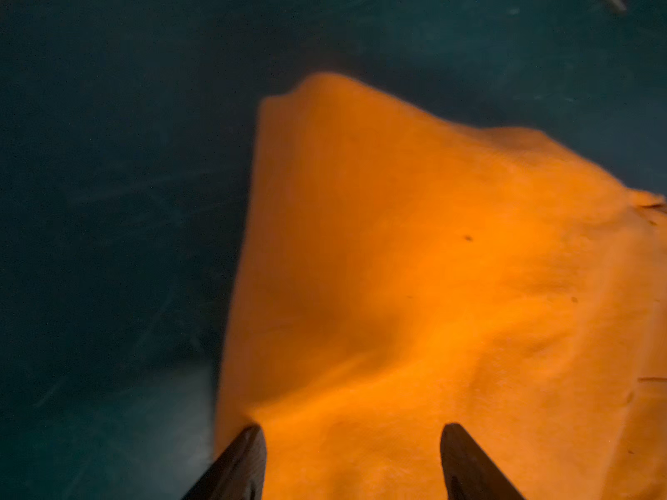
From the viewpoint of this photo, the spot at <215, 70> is 3.9 inches away.
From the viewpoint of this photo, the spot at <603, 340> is 6.1 inches away.
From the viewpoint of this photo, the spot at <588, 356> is 5.9 inches away.
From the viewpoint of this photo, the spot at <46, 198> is 3.7 inches away.
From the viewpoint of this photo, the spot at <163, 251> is 4.1 inches away.
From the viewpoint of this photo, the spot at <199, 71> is 3.8 inches away.
